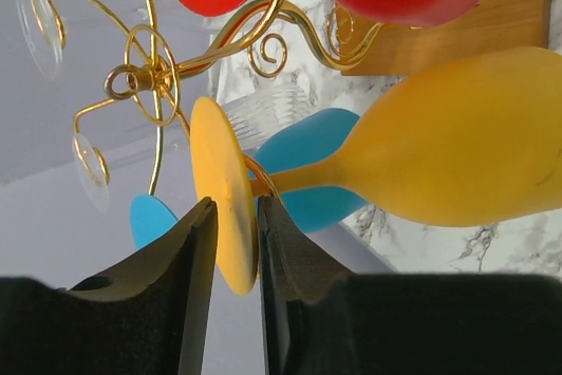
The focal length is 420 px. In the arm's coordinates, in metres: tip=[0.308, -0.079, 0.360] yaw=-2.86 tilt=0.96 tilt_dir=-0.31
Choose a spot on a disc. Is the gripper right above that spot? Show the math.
Disc: at (219, 170)
Going straight down, the gripper lands at: (300, 179)
Error right in the image ≈ -0.015 m
Error up in the image ≈ 0.008 m
Image right, in the arm's axes = (cos(yaw), sin(yaw)) = (cos(-2.86), sin(-2.86)) = (-0.961, -0.278)
Image up, in the arm's axes = (-sin(yaw), cos(yaw)) = (0.278, -0.961)
Move = error right × image right + error up × image up = -0.015 × (-0.961, -0.278) + 0.008 × (0.278, -0.961) = (0.017, -0.004) m
Goal = tip + move = (0.308, -0.079) + (0.017, -0.004) = (0.325, -0.083) m
Length of the move = √(0.017² + (-0.004)²) = 0.017 m
Lined up (within 0.02 m)? 0.017 < 0.02, so yes
